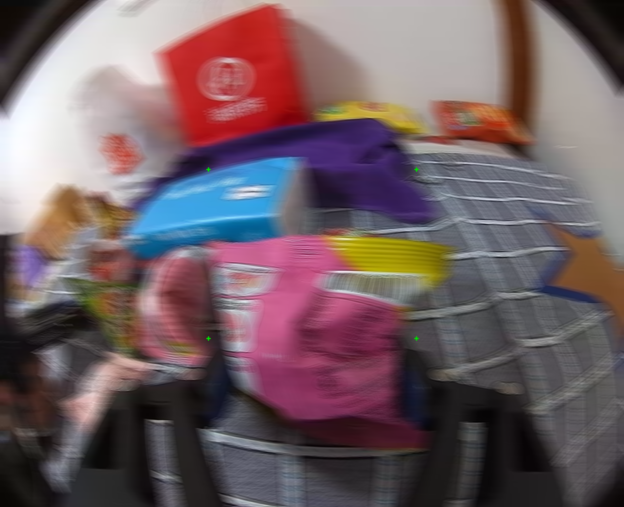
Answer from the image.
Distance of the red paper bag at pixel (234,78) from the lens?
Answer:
11.7 in
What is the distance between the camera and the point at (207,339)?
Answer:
5.7 in
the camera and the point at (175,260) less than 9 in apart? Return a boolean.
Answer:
true
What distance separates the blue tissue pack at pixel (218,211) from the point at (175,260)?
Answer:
1.7 in
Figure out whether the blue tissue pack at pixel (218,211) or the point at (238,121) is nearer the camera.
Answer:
the blue tissue pack at pixel (218,211)
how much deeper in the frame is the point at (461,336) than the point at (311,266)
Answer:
1.0 in
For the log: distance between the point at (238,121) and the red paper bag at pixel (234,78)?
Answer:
3.3 in
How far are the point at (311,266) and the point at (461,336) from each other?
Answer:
3.8 in
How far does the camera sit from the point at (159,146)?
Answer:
14.3 in
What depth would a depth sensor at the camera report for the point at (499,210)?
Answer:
7.1 in
